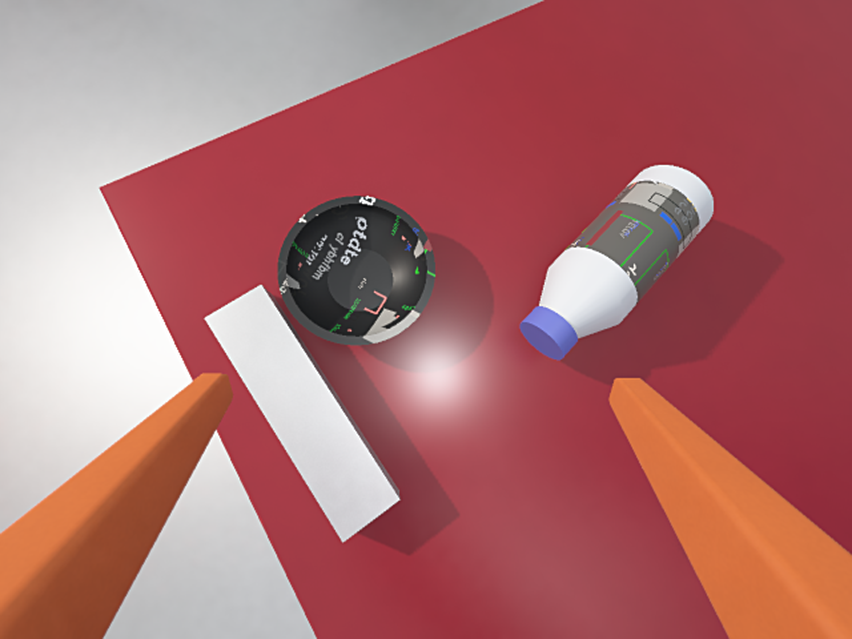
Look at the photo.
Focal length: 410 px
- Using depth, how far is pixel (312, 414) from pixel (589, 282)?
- 6.4in
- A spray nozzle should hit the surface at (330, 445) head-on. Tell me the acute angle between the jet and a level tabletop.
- 90 degrees
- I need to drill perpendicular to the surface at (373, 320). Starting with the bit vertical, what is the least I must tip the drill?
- 41 degrees
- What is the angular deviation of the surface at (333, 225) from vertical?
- 41 degrees
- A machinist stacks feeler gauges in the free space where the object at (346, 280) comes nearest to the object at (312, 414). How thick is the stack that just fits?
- 0.2in
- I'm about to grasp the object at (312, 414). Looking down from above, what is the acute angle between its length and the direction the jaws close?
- 55 degrees
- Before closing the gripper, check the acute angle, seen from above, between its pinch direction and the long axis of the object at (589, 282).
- 46 degrees
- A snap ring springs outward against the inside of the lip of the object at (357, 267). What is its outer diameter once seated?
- 3.1in
